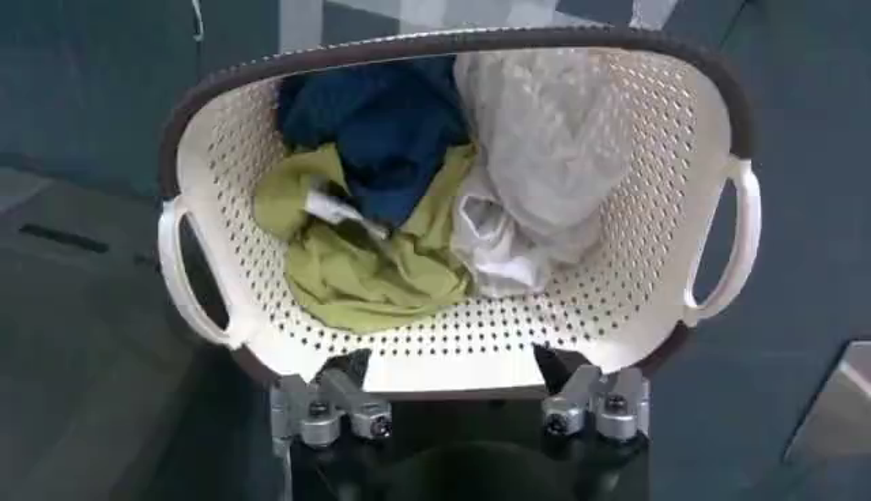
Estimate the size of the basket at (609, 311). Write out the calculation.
Physical size ≈ 40.8 cm
Edges: (159, 228), (758, 193)
Size in pixels = √((758 - 159)² + (228 - 193)²) = 600 px
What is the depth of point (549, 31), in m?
0.252
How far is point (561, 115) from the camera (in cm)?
40.8
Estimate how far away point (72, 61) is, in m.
0.497
